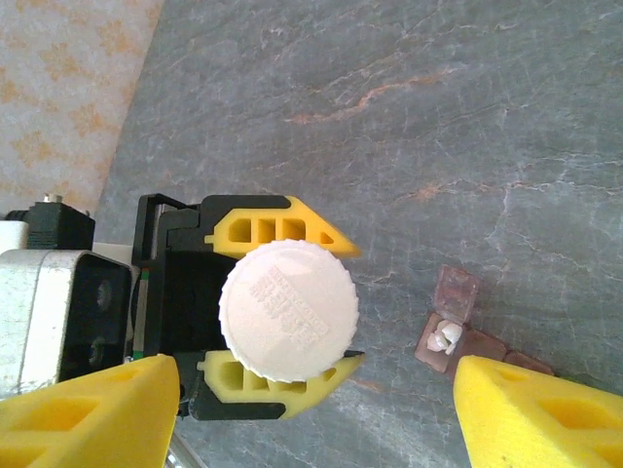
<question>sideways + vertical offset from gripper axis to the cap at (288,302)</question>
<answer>Left by 0.008 metres, up by 0.005 metres</answer>
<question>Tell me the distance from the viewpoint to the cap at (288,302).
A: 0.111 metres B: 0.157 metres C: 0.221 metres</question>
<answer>A</answer>
